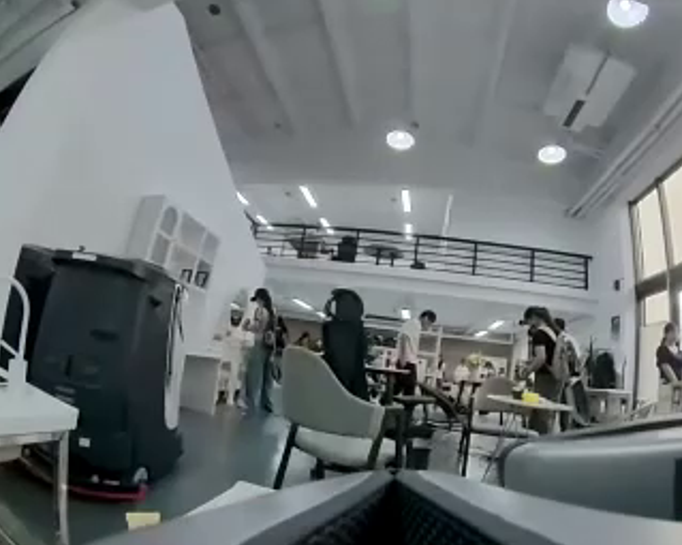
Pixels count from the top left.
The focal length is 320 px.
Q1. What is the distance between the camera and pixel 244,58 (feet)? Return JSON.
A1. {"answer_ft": 19.0}

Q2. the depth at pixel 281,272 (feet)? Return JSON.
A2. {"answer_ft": 22.3}

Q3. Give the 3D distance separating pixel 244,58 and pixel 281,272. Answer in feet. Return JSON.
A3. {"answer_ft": 14.2}

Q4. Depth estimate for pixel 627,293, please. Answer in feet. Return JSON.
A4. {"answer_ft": 14.2}

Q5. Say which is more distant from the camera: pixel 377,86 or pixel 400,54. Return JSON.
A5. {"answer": "pixel 377,86"}

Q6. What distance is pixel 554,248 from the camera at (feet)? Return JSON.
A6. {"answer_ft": 19.9}

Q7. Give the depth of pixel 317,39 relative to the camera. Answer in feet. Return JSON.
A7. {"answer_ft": 17.4}

